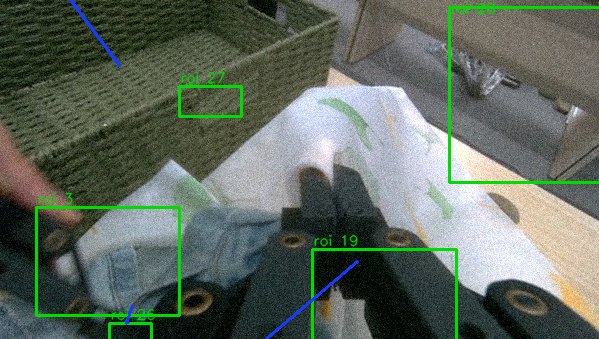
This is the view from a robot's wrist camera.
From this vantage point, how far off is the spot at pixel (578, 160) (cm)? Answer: about 132.7 cm
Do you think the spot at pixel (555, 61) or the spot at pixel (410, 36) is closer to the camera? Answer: the spot at pixel (555, 61)
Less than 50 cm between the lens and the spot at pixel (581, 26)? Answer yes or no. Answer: no
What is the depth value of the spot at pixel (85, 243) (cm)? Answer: about 23.9 cm
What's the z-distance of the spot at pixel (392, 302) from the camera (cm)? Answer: about 5.9 cm
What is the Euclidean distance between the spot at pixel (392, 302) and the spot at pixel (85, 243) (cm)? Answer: about 26.0 cm
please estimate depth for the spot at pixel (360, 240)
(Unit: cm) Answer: about 8.0 cm
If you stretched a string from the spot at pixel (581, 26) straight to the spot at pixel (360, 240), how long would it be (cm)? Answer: about 155.9 cm
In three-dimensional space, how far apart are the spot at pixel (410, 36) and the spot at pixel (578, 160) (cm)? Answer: about 133.9 cm
